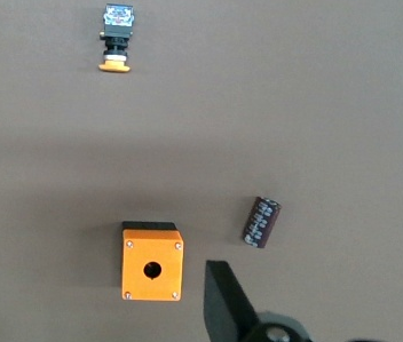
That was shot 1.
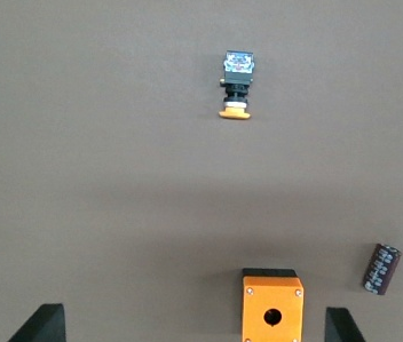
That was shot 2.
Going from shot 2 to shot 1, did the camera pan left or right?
right

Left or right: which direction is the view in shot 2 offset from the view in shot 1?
left

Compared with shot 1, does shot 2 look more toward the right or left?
left

